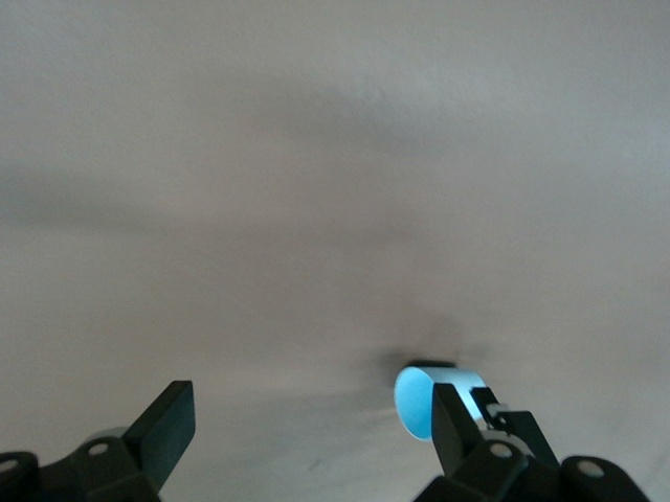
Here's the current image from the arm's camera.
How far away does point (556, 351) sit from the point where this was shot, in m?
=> About 0.541 m.
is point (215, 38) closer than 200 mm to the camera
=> Nope.
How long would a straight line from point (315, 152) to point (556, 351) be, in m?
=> About 0.436 m.
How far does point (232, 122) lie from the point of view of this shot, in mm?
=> About 291 mm.
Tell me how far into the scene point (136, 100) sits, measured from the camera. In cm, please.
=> About 26.5 cm.
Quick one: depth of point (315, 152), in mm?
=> About 320 mm.
